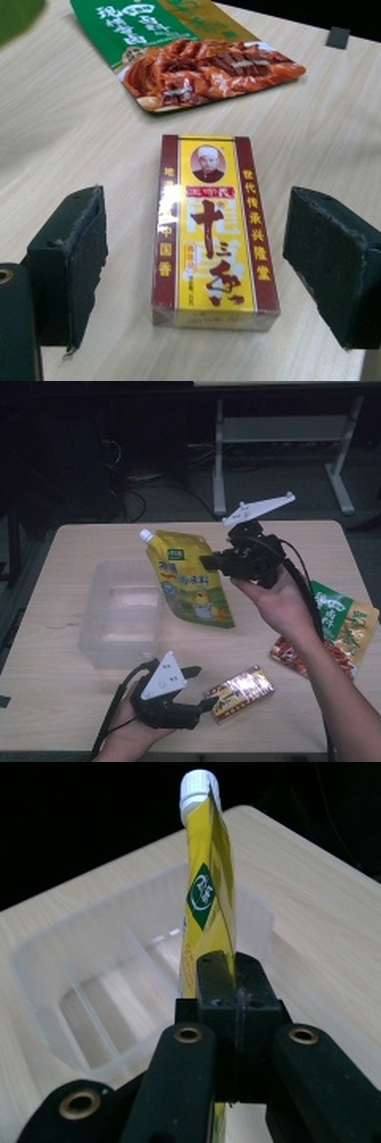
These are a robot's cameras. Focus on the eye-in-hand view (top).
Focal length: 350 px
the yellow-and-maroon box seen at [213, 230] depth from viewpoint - 18 centimeters.
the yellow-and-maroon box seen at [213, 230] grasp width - 6 centimeters.
